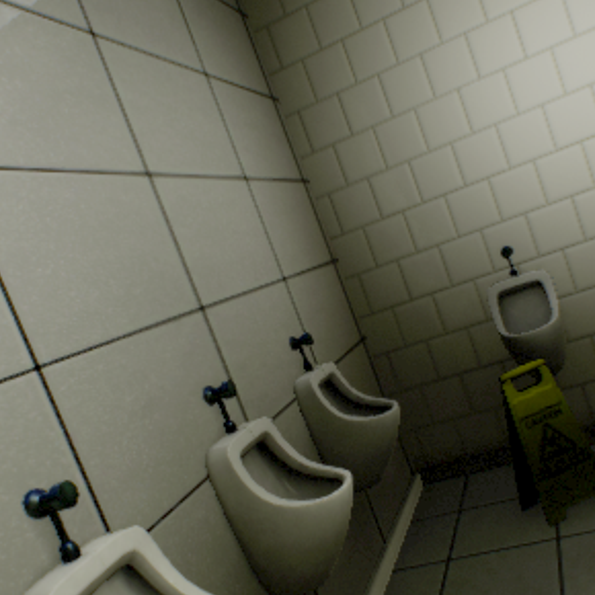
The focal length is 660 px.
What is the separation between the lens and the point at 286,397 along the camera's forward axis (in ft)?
8.77

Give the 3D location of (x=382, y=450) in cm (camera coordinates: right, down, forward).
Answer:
(37, 66, 274)

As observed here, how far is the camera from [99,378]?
1.73 m

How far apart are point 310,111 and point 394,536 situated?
239 cm

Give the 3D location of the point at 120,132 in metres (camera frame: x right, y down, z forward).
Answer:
(-0.57, -0.53, 2.24)

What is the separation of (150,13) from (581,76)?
2.12 meters

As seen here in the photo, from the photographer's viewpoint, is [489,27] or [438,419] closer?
[489,27]

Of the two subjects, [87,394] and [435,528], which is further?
[435,528]

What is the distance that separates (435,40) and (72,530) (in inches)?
121

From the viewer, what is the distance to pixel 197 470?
6.45 ft

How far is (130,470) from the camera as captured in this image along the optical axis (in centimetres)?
171

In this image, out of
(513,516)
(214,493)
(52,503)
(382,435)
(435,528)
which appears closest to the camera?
(52,503)

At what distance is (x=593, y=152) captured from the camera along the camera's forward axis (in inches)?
133

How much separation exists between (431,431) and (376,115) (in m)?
1.86

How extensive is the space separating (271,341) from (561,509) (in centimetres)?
153

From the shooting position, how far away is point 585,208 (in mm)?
3419

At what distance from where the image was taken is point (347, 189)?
3841 millimetres

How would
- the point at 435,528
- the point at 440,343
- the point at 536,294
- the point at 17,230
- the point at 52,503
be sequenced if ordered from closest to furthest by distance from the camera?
the point at 52,503 → the point at 17,230 → the point at 435,528 → the point at 536,294 → the point at 440,343

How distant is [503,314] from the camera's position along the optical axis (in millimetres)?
3602

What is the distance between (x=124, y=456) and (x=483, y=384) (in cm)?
254

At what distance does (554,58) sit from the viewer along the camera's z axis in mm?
3378

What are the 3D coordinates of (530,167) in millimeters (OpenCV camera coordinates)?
(1255, -683, 3486)

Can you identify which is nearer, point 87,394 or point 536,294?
point 87,394
